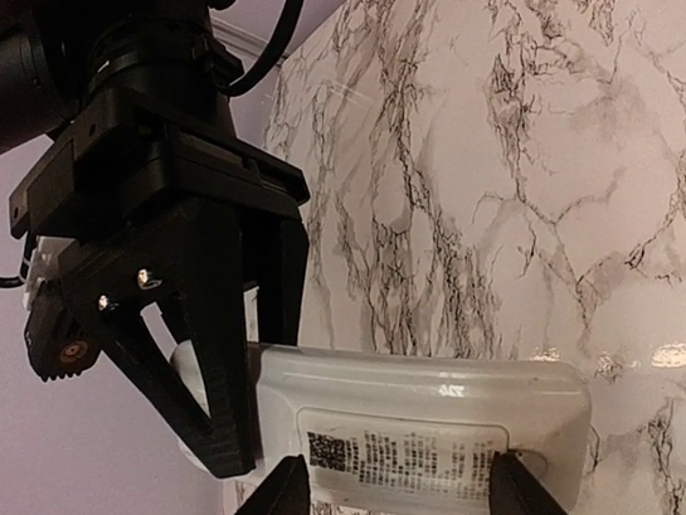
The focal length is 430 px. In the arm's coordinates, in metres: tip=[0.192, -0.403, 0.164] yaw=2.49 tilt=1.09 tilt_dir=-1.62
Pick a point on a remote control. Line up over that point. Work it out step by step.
Remote control: pixel (412, 430)
Where the gripper would land: (421, 473)
Gap right in the picture ~ 0.002 m
Gap up in the picture ~ 0.011 m
Picture right, in the arm's axes = (cos(yaw), sin(yaw)) = (cos(2.49), sin(2.49)) = (-0.795, 0.606)
Picture up, in the arm's axes = (-sin(yaw), cos(yaw)) = (-0.606, -0.795)
Move = gap right * picture right + gap up * picture up = 0.002 * (-0.795, 0.606) + 0.011 * (-0.606, -0.795) = (-0.008, -0.008) m
Goal = tip + move = (0.192, -0.403) + (-0.008, -0.008) = (0.184, -0.411) m
Distance to move = sqrt((-0.008)**2 + (-0.008)**2) = 0.011 m
Lined up already (within 0.02 m)? 0.011 < 0.02, so yes
